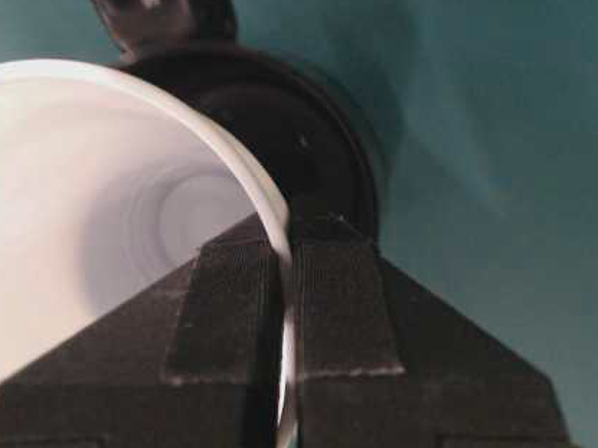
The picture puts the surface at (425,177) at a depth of 10.0 in.
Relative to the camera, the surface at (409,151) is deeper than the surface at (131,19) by 2.4 in.
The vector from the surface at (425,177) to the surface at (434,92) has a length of 0.9 in.
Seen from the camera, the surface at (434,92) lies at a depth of 9.8 in.
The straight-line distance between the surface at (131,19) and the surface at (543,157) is 4.6 in.
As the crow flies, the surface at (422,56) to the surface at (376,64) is 0.5 in.
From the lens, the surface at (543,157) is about 9.8 in away.
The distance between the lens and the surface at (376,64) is 9.9 in.
